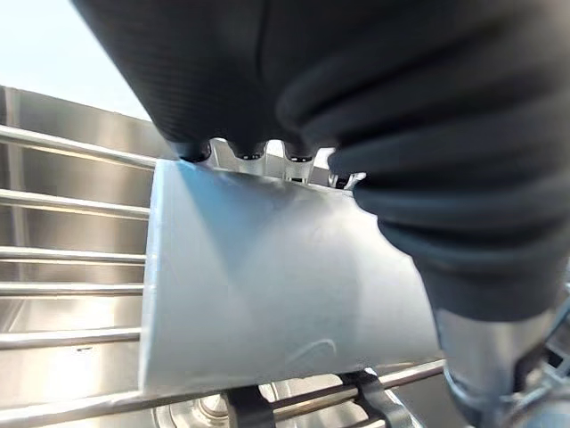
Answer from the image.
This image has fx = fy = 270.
| pixel (205, 99) observed depth | 70 mm. |
| which nearer pixel (297, 53) vs pixel (213, 218) | Pixel (297, 53). |
| distance from camera to pixel (204, 359) | 84 mm. |
| pixel (239, 401) vs pixel (531, 195) farther | Pixel (239, 401). |
